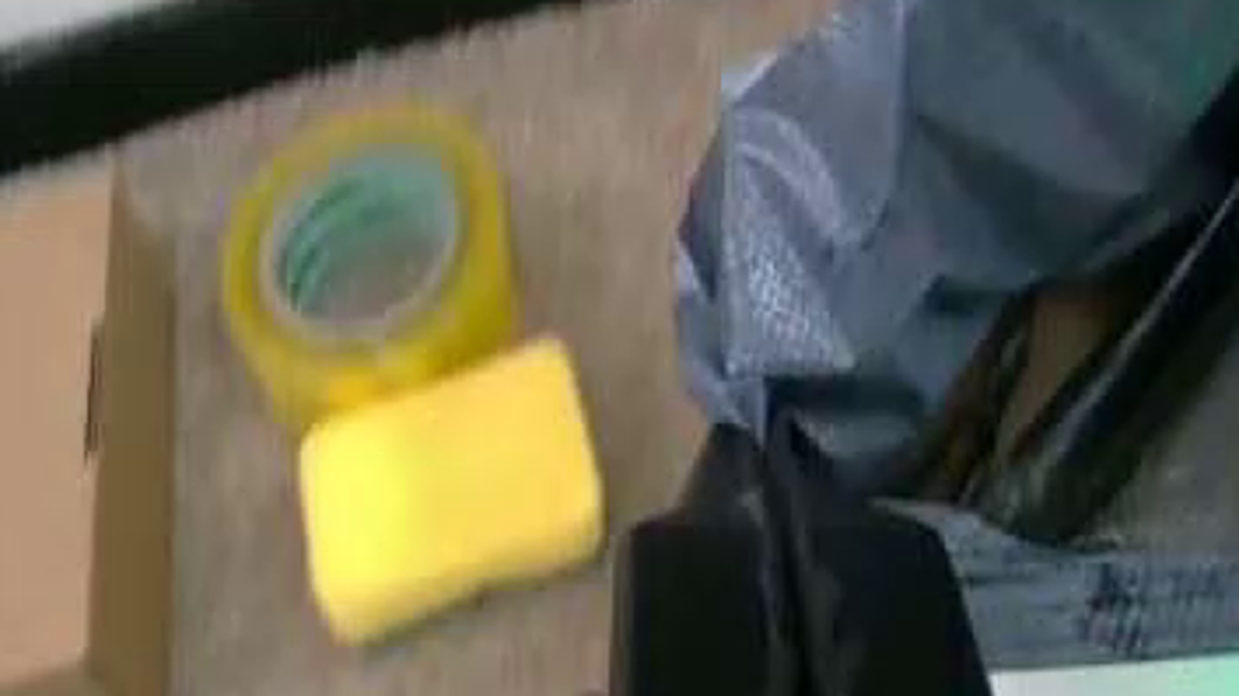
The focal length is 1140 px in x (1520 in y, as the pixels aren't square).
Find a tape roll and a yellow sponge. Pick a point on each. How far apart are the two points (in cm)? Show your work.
Tape roll: at (365, 250), depth ≈ 51.0 cm
Yellow sponge: at (449, 487), depth ≈ 43.6 cm
Offset in the image plane ≈ 9.6 cm
Depth offset = 51.0 − 43.6 = 7.4 cm
Straight-line distance = √(offset in the image plane² + depth offset²) = √(9.6² + 7.4²) = 12.1 cm
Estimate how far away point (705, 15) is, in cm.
57.8
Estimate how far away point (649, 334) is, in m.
0.497
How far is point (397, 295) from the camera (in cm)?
50.4
